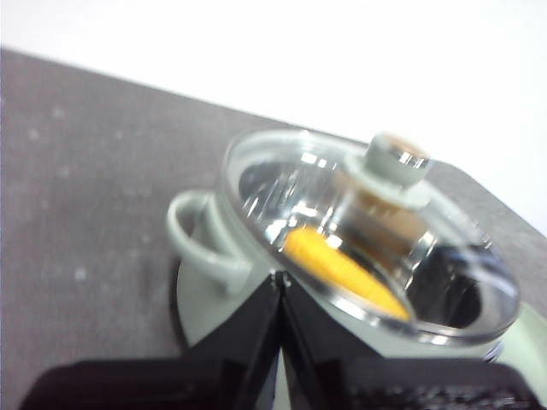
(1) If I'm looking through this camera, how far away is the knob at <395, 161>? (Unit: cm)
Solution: 26.6
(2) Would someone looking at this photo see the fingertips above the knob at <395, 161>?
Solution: no
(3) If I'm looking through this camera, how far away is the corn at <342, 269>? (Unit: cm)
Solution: 32.9
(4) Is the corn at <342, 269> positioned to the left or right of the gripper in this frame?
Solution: right
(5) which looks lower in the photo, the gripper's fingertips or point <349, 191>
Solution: the gripper's fingertips
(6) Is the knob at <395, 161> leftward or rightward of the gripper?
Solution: right
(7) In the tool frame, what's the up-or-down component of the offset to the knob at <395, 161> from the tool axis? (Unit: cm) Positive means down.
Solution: -0.7
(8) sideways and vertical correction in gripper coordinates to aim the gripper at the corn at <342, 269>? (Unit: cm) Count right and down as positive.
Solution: (5.3, 9.4)
